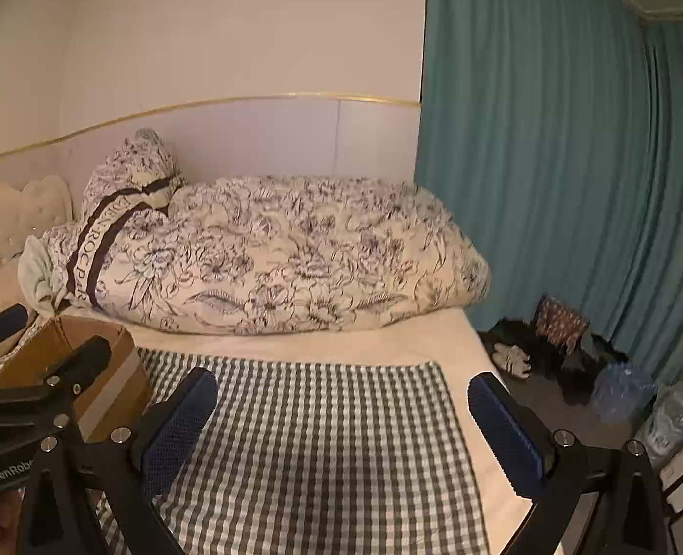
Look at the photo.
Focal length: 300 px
What depth would a depth sensor at the camera report for the point at (405, 147)?
Answer: 1155 mm
Quick one: depth of the point at (392, 83)?
Answer: 1040 mm
Which of the point at (352, 520) or the point at (392, 50) is the shorter distance from the camera?
Answer: the point at (352, 520)
Estimate how far from the lens the point at (310, 123) is.
Answer: 1127 mm
Looking at this photo, is the point at (195, 160) farther from the camera than the point at (120, 186)? (yes/no)
Answer: yes
What's the 3D distance the point at (392, 50) to the point at (392, 83)?
Answer: 152 mm
